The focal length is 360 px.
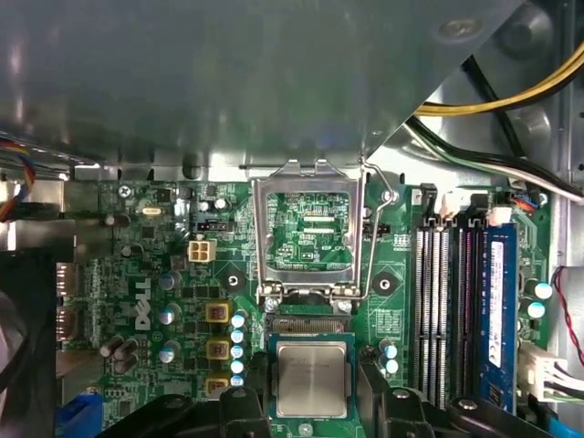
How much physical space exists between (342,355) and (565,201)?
0.445 ft

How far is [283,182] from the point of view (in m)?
0.158

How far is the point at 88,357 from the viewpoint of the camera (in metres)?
0.174

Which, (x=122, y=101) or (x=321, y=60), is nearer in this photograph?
(x=321, y=60)

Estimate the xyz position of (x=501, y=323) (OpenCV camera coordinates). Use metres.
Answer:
(0.089, 0.042, 0.152)

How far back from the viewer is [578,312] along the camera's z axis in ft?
0.614

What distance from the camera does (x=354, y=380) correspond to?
0.149 metres

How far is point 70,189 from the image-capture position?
162 millimetres

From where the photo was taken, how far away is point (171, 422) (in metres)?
0.093

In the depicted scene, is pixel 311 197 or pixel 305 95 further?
pixel 311 197

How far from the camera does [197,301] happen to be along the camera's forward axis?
18.2 centimetres

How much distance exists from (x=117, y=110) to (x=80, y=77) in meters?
0.023

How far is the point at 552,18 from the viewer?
18.4 cm

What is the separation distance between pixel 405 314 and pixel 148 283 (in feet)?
0.426

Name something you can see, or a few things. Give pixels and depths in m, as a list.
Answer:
- cpu [312,378]: 0.151 m

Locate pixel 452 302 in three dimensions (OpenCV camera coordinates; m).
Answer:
(0.078, 0.038, 0.174)

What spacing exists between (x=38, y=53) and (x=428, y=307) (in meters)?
0.173

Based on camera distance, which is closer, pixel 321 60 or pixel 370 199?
pixel 321 60
